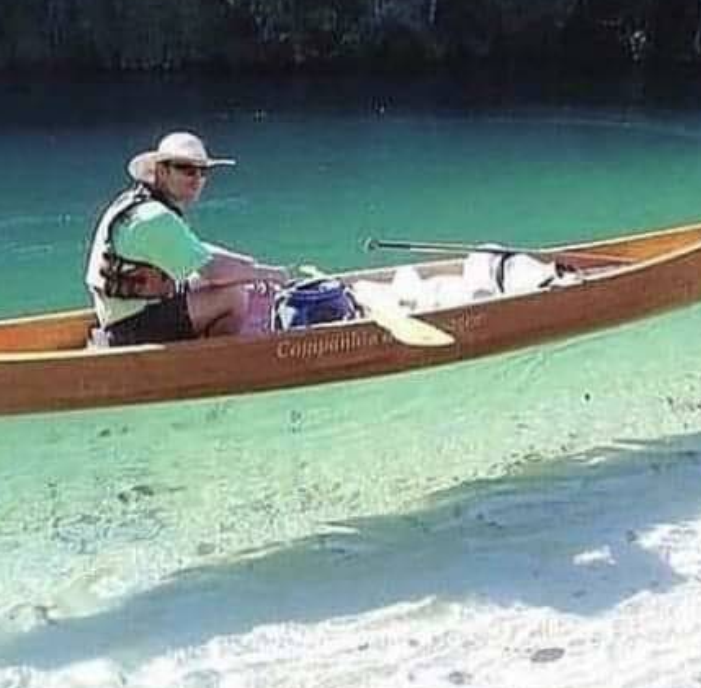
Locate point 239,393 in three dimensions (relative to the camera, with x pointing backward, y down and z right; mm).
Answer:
(-6606, 230, -523)

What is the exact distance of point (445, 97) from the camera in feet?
76.9

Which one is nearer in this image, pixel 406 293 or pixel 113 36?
pixel 406 293

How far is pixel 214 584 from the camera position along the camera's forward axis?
18.6 feet

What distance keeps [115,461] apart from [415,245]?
7.37ft

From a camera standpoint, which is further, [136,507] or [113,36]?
[113,36]

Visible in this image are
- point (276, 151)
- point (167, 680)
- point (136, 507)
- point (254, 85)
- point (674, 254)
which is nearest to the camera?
point (167, 680)

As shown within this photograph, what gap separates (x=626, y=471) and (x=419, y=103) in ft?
53.9

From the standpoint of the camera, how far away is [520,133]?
64.3ft

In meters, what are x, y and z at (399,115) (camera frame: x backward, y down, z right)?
(-21.44, -3.45, 0.73)

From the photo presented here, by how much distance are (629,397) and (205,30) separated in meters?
21.0

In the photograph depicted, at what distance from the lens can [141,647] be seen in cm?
513

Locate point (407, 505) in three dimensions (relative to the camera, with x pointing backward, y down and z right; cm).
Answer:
(-647, 74, 26)

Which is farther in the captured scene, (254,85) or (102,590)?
(254,85)

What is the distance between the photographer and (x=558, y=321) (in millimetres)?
7361

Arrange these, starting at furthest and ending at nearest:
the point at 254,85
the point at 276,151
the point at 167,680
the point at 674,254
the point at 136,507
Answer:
the point at 254,85
the point at 276,151
the point at 674,254
the point at 136,507
the point at 167,680

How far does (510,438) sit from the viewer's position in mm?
7348

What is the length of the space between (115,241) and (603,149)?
13.0 metres

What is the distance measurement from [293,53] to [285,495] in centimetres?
2182

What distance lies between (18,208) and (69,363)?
337 inches

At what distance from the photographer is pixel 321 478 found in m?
6.81

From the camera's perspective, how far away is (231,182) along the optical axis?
51.9 feet

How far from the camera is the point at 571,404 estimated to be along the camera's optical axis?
785 cm
